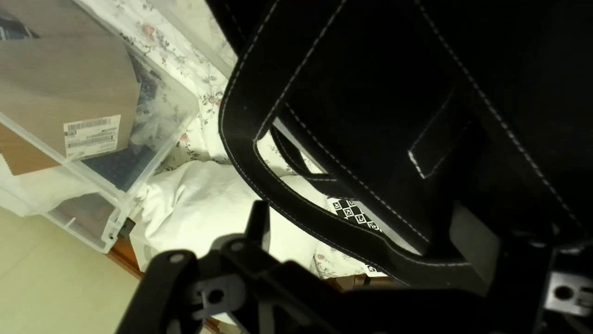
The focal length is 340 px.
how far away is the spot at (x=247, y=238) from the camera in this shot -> Looks like 4.8 inches.
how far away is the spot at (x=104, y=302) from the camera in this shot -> Looks like 46.6 inches.
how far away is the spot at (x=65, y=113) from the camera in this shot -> Looks like 22.4 inches.
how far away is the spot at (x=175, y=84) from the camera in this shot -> Looks like 26.4 inches.
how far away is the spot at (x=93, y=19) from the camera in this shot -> Looks like 24.6 inches.
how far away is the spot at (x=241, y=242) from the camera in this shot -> Looks like 4.6 inches.
